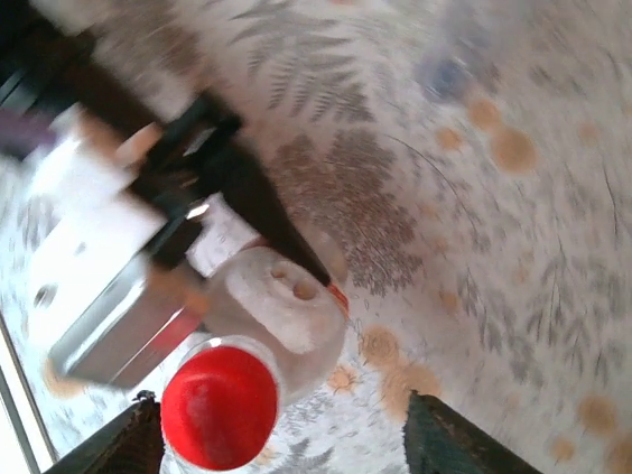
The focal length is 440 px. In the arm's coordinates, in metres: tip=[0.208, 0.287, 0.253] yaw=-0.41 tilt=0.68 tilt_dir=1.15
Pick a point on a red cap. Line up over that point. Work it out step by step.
Red cap: at (220, 406)
Where the gripper would land: (283, 411)
Offset right in the image ≈ -0.015 m
Offset up in the image ≈ 0.002 m
Image right, in the arm's axes = (cos(yaw), sin(yaw)) = (cos(-0.41), sin(-0.41)) = (0.917, -0.399)
Image up, in the arm's axes = (-sin(yaw), cos(yaw)) = (0.399, 0.917)
Move = offset right × image right + offset up × image up = -0.015 × (0.917, -0.399) + 0.002 × (0.399, 0.917) = (-0.013, 0.008) m
New position = tip + move = (0.208, 0.287) + (-0.013, 0.008) = (0.195, 0.295) m
Distance to move = √((-0.013)² + 0.008²) = 0.015 m
Lined up already (within 0.02 m)? 0.015 < 0.02, so yes
